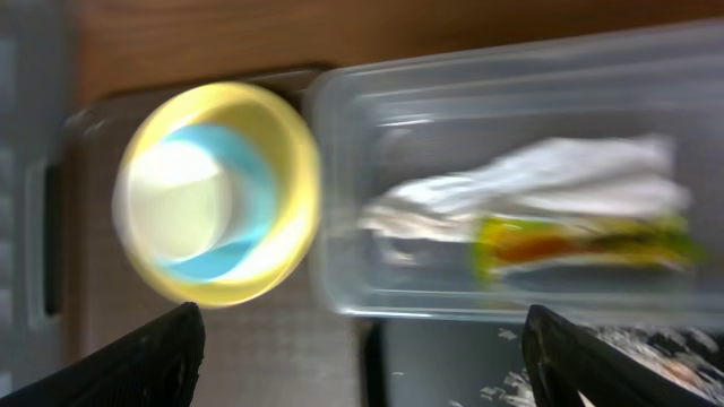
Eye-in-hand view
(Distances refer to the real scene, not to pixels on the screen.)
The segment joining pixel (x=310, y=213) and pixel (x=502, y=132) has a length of 15.7 centimeters.
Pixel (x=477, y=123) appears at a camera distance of 27.7 centimeters.
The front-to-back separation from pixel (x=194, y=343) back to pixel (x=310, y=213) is 19.5 centimeters.
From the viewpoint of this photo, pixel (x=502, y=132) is 27.2 centimeters away.
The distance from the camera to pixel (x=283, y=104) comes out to 30.0 centimeters.
